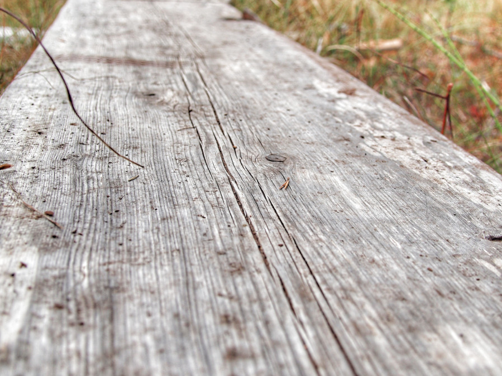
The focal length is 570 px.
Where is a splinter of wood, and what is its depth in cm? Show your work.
Pixel: (33, 208)
Edge pixels: (7, 183), (62, 229)
Apparent span = √((62 − 7)² + (229 − 183)²) = 72 px
Actual span ≈ 3.3 cm
Depth = focal length × actual span / apparent span = 570 × 3.3 / 72 = 26.1 cm
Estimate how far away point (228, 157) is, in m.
0.328
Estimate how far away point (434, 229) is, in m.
0.276
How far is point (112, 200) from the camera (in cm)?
28.0
